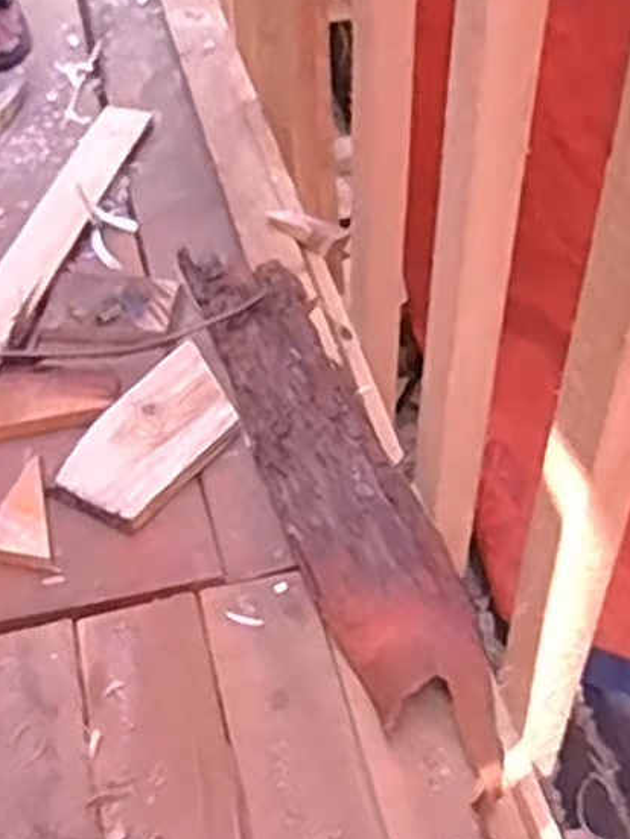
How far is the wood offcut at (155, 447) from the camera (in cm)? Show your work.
Endpoints: (66, 502), (209, 365)
Physical span ≈ 16.0 cm
Apparent span = sqrt((209 - 66)^2 + (502 - 365)^2) = 198 px
Focal length ≈ 1120 px
Distance from the camera = focal length * physical span / apparent span = 1120 * 16.0 / 198 = 90.5 cm
